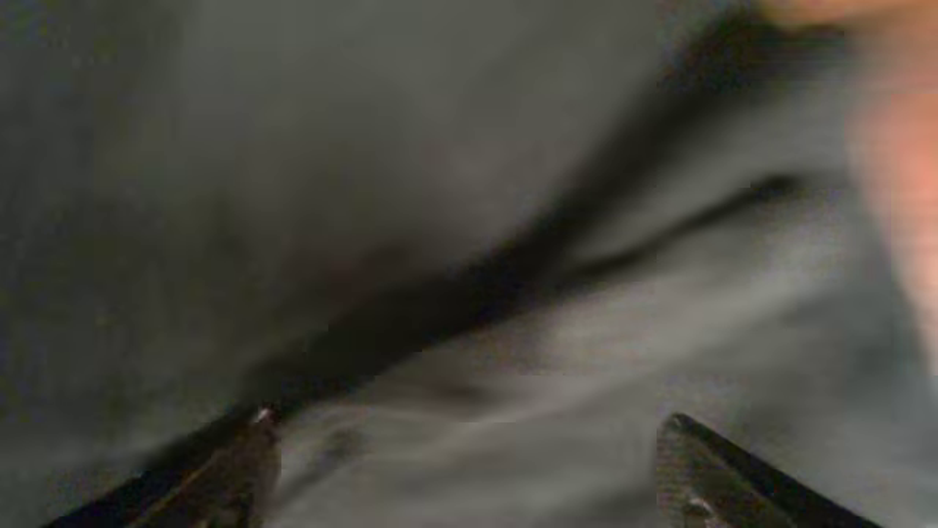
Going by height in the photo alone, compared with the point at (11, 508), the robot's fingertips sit higher.
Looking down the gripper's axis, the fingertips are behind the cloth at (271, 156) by 7 centimeters.
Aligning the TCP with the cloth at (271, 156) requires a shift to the left.
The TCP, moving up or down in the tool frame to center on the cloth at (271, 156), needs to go 4 centimeters up.
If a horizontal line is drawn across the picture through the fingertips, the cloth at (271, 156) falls above it.
